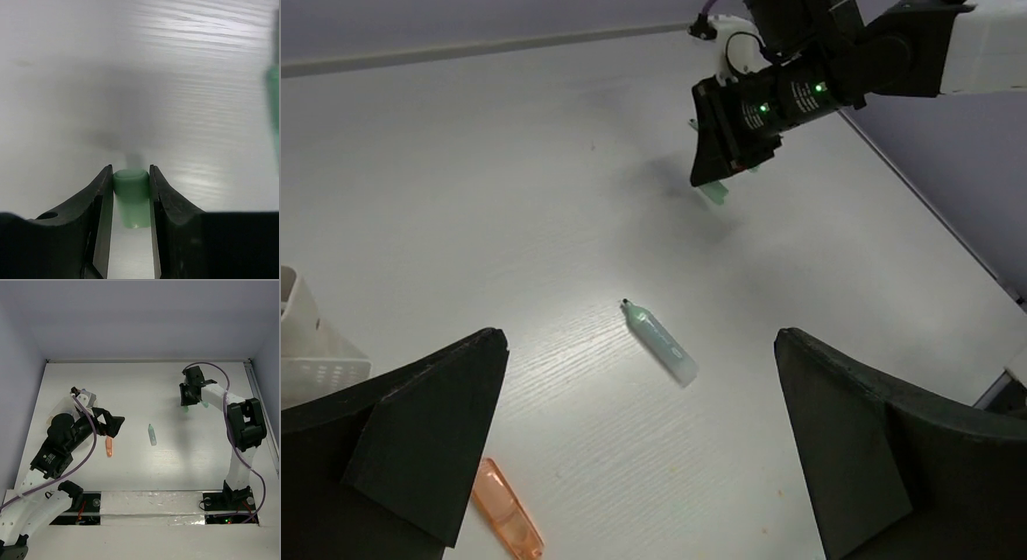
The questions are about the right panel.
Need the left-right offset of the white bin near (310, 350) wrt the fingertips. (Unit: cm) left: 20.6
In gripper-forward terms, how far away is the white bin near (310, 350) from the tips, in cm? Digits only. 6.3
